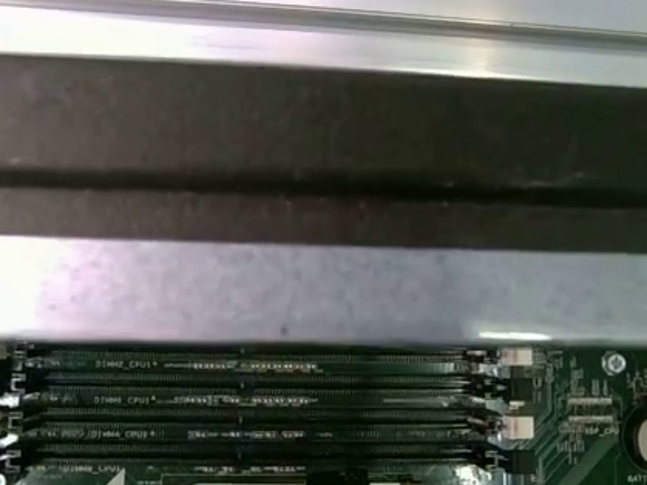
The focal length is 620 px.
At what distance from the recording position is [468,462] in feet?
0.61

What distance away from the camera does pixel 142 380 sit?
0.18m

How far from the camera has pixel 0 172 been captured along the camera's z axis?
0.04 metres

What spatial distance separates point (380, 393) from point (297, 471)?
34 millimetres

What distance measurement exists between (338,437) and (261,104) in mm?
159

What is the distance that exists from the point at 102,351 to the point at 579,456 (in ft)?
0.50

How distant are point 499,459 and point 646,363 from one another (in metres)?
0.06

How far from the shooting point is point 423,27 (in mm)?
231

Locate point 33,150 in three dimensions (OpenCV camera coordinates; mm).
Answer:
(-18, -6, 38)

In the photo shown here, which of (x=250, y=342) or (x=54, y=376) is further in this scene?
(x=54, y=376)

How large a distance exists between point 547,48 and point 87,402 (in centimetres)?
20.4

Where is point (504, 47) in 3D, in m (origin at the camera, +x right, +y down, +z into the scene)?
(0.068, -0.073, 0.233)

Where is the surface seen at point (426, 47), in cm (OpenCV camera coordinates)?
(3.8, -7.2, 23.0)

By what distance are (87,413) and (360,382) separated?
81 mm

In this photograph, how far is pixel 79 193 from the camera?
39mm

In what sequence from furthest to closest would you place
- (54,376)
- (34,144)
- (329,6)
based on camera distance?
(329,6) → (54,376) → (34,144)

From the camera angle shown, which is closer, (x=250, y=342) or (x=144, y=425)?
(x=250, y=342)

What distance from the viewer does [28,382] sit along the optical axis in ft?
0.56

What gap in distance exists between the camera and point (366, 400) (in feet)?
0.61

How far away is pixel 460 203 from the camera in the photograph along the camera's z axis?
4.3cm

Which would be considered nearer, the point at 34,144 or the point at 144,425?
the point at 34,144

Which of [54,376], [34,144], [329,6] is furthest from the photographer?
[329,6]

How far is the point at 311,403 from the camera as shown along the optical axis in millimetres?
184
